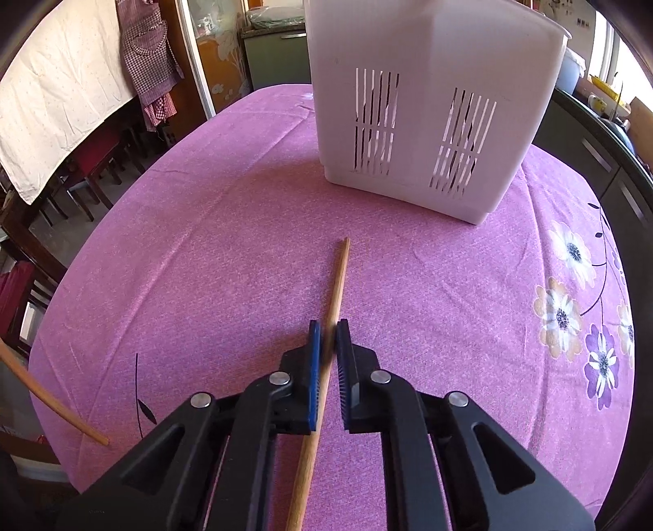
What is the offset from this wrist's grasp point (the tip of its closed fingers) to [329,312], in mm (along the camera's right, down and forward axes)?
(2, -14, 2)

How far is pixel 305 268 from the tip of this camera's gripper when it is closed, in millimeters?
44

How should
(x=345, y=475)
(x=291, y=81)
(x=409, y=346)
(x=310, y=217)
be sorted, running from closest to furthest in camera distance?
(x=345, y=475)
(x=409, y=346)
(x=310, y=217)
(x=291, y=81)

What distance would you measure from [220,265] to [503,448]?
171 mm

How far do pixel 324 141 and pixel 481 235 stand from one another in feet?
0.428

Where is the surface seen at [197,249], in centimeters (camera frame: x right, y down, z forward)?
(-9.0, -1.4, 16.3)

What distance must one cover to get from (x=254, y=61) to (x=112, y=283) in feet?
5.364

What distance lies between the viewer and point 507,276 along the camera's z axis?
0.139 meters

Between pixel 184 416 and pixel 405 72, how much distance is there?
0.556 ft

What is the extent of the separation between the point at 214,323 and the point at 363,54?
169 mm

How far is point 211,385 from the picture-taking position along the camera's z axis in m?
0.115

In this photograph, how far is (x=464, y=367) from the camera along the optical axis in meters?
0.113

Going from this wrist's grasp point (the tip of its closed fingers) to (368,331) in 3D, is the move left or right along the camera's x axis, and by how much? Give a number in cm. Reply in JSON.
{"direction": "right", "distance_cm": 2.2}

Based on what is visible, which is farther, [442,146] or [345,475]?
[442,146]

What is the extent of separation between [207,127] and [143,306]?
258mm

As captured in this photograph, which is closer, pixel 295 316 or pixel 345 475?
pixel 345 475

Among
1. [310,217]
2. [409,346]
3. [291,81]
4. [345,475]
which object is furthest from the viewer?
[291,81]

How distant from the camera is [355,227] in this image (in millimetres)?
165

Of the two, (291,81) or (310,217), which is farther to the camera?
(291,81)

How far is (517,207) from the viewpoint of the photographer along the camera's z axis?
17.1cm

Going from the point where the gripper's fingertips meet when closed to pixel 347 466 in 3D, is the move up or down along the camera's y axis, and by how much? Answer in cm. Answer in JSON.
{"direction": "down", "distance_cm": 5.7}

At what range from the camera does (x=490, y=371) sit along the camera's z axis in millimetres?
109

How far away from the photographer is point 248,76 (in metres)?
1.229

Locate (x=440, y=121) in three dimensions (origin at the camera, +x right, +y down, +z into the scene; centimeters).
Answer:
(6.3, -8.1, 10.9)

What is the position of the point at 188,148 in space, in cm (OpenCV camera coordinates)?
(-16.5, -14.7, 24.8)

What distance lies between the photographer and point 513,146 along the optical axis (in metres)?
0.097

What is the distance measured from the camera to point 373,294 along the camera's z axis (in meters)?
0.139
